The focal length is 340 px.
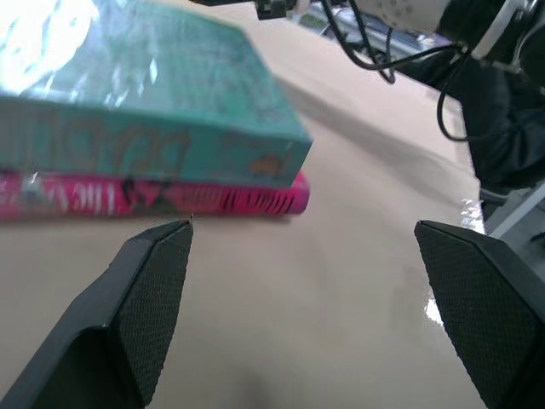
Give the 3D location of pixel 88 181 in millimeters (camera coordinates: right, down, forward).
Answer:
(-81, -10, 146)

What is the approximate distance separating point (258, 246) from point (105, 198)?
0.251 ft

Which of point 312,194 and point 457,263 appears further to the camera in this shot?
point 312,194

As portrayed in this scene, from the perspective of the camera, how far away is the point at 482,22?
26.2 centimetres

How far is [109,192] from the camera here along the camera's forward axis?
5.98 inches

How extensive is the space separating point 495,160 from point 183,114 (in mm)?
902

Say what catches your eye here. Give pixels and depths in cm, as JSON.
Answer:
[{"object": "teal book", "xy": [152, 112], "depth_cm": 13.6}, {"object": "pink book", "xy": [171, 198], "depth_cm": 16.6}]

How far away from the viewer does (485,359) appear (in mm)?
69

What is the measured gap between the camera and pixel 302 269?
173 millimetres

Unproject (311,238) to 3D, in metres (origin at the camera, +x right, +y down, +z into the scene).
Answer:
(0.022, 0.019, 0.192)

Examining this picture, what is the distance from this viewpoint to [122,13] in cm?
20.3

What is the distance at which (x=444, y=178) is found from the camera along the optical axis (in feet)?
1.065

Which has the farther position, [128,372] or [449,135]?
[449,135]

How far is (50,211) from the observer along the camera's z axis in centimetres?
14.4

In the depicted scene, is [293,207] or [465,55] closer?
[293,207]

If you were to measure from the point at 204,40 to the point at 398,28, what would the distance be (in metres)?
0.184

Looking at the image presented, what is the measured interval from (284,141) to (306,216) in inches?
2.22

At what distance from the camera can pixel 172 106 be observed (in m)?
0.145
